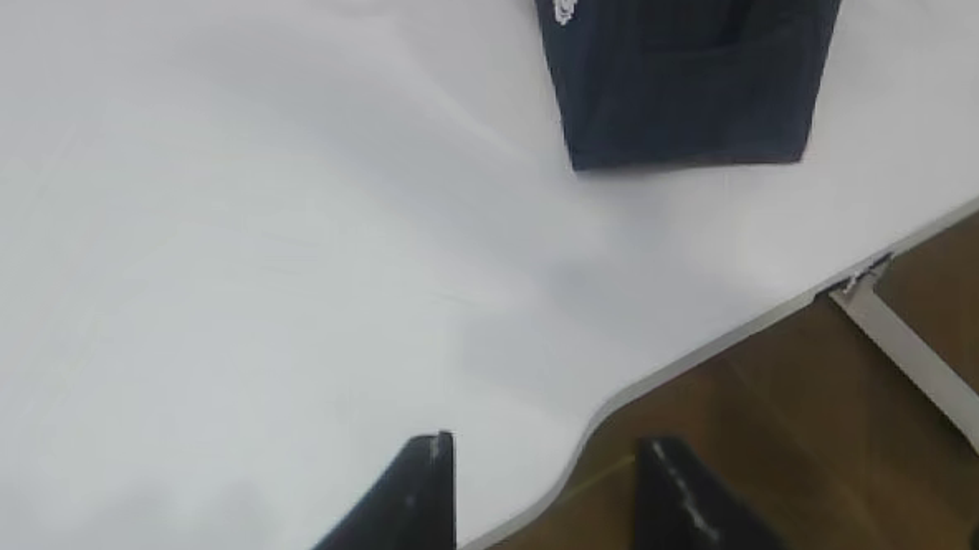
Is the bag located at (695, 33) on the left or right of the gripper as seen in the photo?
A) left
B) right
B)
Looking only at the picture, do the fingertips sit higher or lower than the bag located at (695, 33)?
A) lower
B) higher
A)
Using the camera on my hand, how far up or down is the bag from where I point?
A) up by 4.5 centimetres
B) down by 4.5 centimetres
A)
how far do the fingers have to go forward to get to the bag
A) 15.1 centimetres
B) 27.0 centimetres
B)
